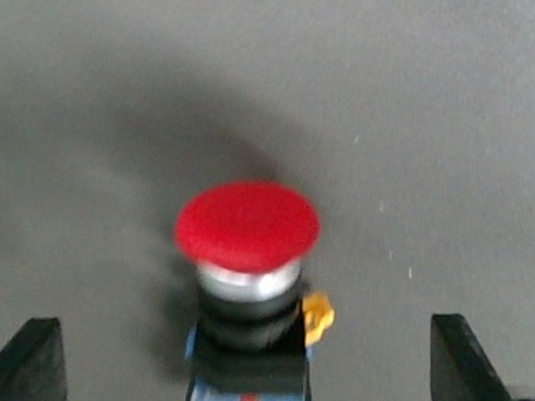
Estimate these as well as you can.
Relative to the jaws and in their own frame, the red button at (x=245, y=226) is 1 millimeter to the left, 32 millimeters up and 9 millimeters forward.
